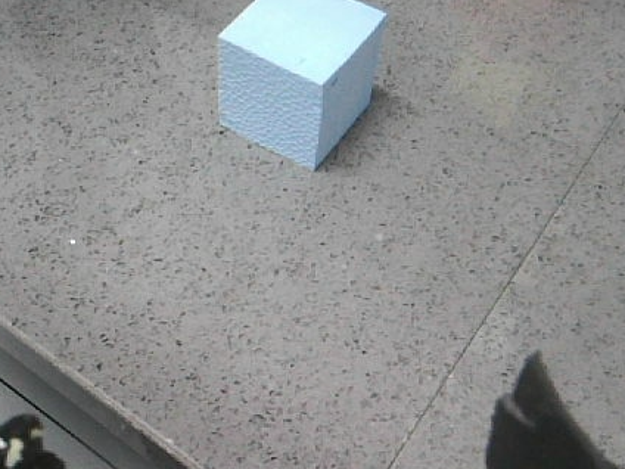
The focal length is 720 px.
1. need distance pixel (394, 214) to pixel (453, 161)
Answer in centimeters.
5.0 centimeters
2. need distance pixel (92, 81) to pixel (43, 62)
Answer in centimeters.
3.3 centimeters
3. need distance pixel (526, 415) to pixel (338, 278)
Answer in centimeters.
23.6 centimeters
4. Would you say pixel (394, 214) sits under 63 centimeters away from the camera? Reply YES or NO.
YES
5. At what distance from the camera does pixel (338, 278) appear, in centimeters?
34.3 centimeters
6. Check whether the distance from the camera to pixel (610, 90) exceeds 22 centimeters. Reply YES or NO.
YES
